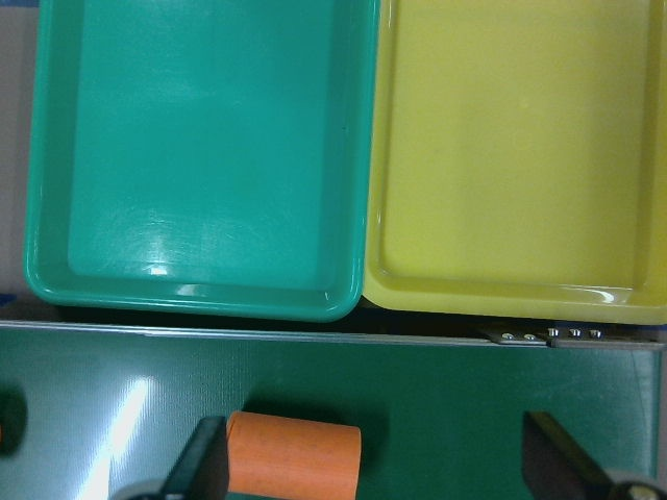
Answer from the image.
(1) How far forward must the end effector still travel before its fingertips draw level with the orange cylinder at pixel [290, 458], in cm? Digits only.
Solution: 11.4
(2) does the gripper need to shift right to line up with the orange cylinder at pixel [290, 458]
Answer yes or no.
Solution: No.
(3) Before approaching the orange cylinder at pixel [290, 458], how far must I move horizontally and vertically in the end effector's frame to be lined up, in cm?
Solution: left 3.9 and down 7.7
